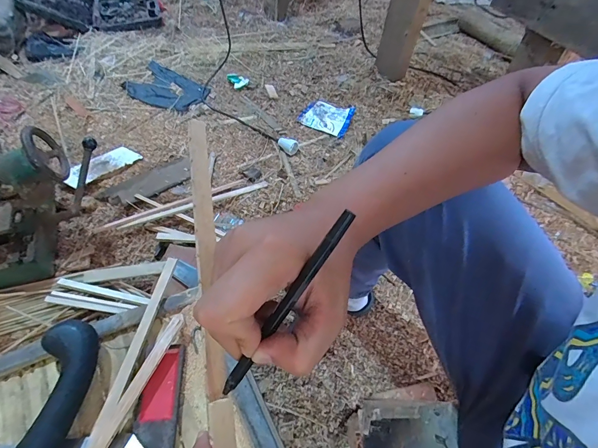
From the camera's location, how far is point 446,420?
51.4 centimetres

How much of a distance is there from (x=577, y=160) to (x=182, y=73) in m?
1.379

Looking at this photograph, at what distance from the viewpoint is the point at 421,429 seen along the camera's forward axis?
1.665ft

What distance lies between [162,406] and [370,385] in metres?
0.499

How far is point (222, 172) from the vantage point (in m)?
1.054

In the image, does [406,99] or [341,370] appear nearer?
[341,370]

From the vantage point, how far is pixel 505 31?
135.7 centimetres

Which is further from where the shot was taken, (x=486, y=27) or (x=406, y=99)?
(x=486, y=27)

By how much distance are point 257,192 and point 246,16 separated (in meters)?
1.113

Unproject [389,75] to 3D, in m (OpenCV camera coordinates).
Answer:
(0.334, -0.551, 1.249)

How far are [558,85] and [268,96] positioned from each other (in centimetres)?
111.6

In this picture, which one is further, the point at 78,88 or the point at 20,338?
the point at 78,88

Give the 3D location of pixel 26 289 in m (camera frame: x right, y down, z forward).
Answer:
(-0.577, 0.139, 0.715)

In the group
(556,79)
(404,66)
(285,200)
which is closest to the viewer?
(556,79)

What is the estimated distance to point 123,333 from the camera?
40.8 cm

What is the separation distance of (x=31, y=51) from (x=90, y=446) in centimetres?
161.8

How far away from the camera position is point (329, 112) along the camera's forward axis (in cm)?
122.6

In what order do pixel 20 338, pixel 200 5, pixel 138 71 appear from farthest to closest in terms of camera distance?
pixel 200 5 → pixel 138 71 → pixel 20 338

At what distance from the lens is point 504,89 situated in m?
0.322

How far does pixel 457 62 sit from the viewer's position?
1.324 metres

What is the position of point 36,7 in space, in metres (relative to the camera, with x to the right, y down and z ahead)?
(-1.103, -0.910, 1.418)

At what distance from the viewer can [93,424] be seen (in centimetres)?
34.8

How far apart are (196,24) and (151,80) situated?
518mm
